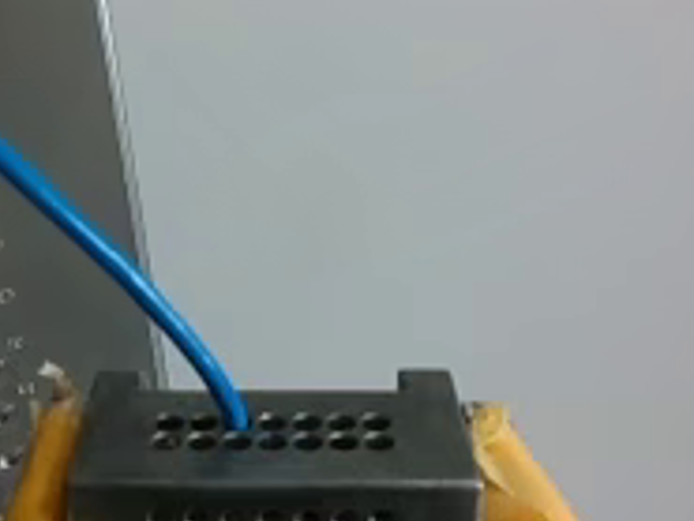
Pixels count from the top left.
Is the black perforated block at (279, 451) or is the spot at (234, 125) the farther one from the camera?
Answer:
The spot at (234, 125) is further.
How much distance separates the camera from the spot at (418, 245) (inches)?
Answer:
It's roughly 45.0 in from the lens.
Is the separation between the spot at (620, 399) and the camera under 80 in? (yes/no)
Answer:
Yes
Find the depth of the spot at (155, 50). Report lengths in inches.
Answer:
36.1 in, roughly.
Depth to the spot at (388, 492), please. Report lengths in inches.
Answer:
I'd estimate 4.3 in.
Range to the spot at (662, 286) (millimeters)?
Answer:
1262 mm from the camera.
